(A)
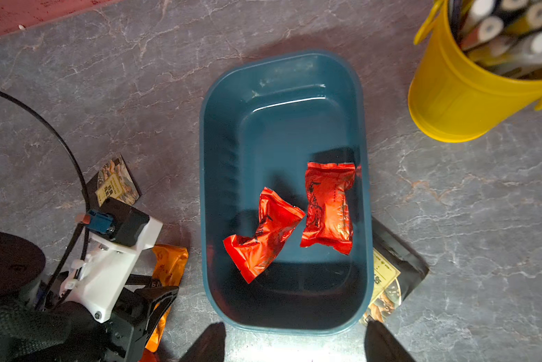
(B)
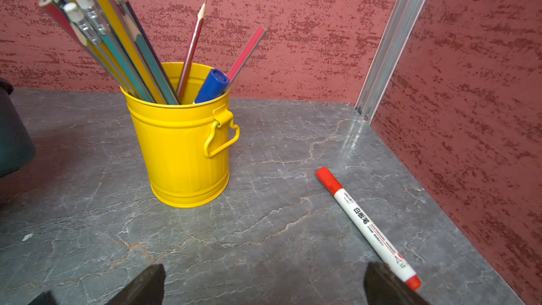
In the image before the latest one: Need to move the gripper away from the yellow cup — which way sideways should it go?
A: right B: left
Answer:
B
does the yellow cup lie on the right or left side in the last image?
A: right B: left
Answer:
B
